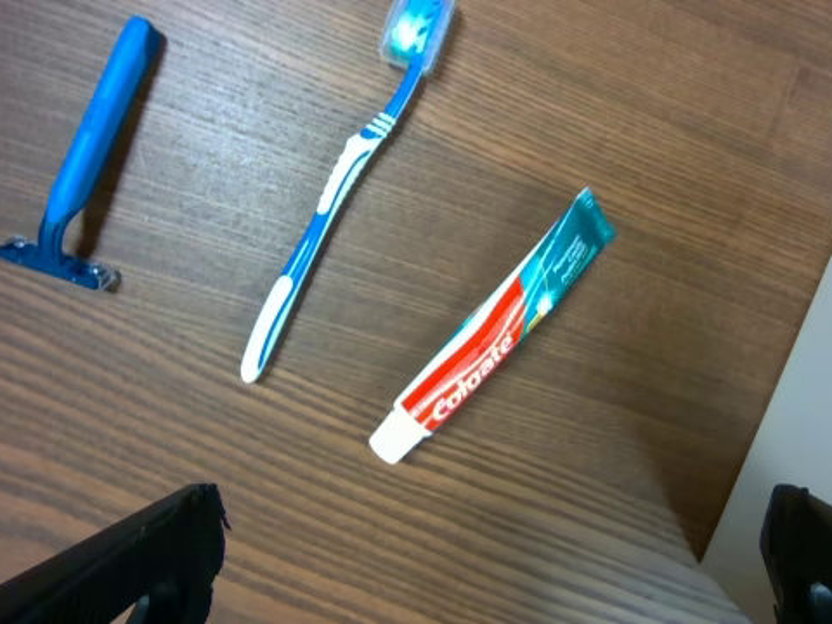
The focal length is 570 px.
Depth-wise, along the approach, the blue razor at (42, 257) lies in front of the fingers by 13.9 centimeters.
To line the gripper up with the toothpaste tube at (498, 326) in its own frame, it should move 0.1 centimeters right and 3.7 centimeters down.
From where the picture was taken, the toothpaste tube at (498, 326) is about 23.7 centimeters away.
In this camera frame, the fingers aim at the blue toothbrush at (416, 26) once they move up.
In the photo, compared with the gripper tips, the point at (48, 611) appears lower.
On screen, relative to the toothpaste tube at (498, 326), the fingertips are lower.
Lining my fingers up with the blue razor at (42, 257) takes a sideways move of 18.2 centimeters left.
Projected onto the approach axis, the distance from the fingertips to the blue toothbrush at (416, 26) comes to 19.2 centimeters.
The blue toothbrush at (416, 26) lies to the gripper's left.
